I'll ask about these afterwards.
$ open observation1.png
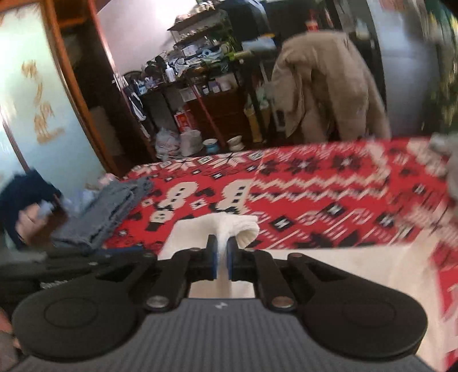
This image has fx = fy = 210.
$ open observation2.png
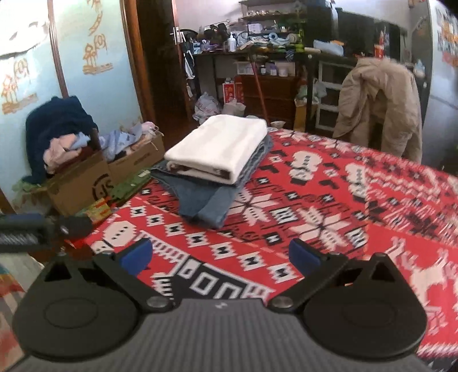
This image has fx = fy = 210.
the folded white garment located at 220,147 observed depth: 1.3 feet
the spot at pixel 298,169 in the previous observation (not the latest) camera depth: 1.2 feet
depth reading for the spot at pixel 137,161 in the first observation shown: 7.6 feet
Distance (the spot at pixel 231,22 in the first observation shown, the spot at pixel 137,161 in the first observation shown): 5.8 feet
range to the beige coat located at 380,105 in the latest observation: 2.8 feet
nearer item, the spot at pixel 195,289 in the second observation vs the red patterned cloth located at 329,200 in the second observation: The spot at pixel 195,289 in the second observation
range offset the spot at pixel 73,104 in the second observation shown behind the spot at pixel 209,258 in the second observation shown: 2.2 feet
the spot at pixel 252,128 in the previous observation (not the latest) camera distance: 5.4 feet
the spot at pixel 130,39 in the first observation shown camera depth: 6.0 feet
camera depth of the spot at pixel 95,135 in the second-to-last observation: 5.2 feet
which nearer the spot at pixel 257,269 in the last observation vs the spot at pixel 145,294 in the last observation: The spot at pixel 145,294 in the last observation
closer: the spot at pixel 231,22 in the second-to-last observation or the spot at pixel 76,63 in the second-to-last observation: The spot at pixel 231,22 in the second-to-last observation
